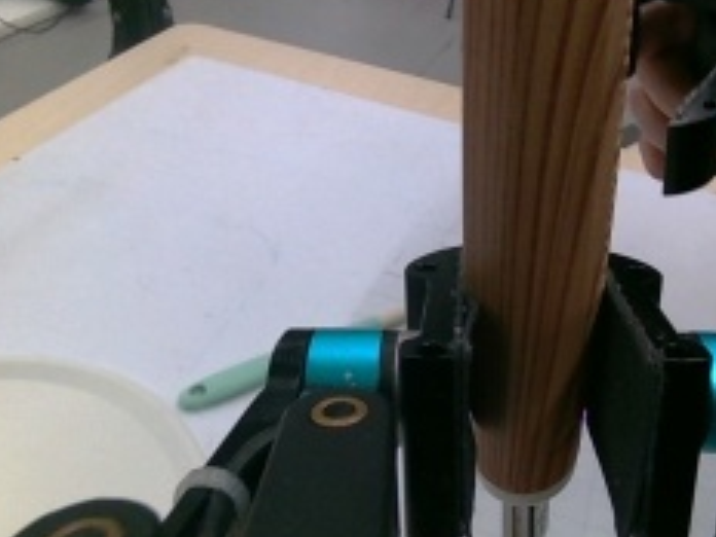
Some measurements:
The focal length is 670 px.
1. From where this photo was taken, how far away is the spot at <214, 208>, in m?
0.446 metres.
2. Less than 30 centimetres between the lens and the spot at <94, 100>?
No.
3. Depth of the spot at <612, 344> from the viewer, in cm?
8.2 centimetres.
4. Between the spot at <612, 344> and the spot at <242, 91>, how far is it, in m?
0.526 metres.
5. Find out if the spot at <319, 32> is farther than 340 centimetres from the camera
No.
